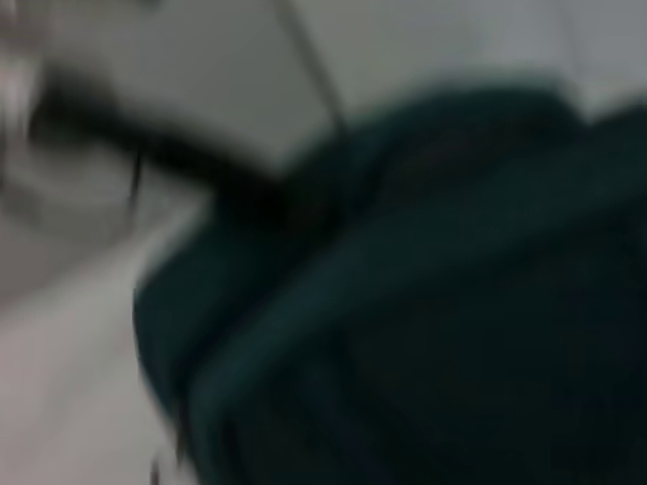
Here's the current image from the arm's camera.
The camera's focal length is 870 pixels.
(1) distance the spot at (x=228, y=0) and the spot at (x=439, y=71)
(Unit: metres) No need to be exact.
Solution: 0.6 m.
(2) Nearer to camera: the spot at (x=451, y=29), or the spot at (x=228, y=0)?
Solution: The spot at (x=451, y=29).
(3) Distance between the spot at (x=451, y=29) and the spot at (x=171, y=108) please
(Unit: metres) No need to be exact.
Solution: 0.7 m.
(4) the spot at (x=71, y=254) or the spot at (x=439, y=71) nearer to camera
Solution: The spot at (x=439, y=71).
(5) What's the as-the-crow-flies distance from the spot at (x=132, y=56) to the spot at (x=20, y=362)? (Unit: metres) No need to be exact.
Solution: 0.7 m.
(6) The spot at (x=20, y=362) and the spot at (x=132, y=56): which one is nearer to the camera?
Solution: The spot at (x=20, y=362).
